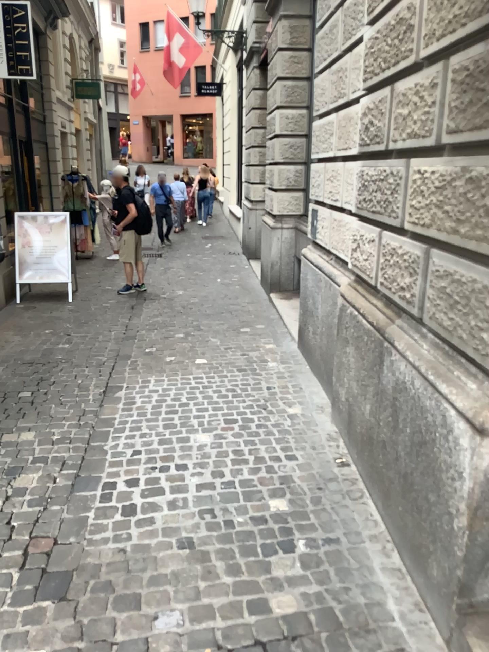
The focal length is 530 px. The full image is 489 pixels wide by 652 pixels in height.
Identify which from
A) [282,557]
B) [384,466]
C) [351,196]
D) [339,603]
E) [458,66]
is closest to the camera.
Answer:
[458,66]

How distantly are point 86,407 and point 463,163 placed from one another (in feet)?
9.30

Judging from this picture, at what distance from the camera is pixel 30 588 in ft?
6.57

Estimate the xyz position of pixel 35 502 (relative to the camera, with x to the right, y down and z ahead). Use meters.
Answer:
(-0.99, 0.87, 2.55)

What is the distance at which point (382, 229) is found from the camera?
8.22 feet

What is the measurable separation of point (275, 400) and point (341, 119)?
190 cm

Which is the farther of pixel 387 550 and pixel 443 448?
pixel 387 550

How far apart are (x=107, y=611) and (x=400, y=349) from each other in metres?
1.49

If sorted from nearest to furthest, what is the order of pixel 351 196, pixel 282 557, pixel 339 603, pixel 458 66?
pixel 458 66
pixel 339 603
pixel 282 557
pixel 351 196

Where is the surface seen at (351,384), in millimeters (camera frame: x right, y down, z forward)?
(602, 366, 2979)

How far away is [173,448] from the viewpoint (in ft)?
10.0

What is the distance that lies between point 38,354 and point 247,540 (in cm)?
310

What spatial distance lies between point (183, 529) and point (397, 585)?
2.98 feet

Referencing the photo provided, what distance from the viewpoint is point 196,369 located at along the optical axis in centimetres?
432

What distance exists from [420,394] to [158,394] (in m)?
2.27

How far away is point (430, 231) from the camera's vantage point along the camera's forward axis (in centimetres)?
194

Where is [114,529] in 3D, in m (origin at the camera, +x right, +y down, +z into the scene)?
(-0.57, 0.93, 2.35)

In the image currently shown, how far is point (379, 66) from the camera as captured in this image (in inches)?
97.7

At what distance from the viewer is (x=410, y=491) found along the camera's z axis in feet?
6.68

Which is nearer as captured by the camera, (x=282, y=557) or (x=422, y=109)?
(x=422, y=109)

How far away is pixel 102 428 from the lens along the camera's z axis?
3311 mm

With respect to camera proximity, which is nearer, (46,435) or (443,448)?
(443,448)

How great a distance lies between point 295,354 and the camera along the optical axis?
4.67m
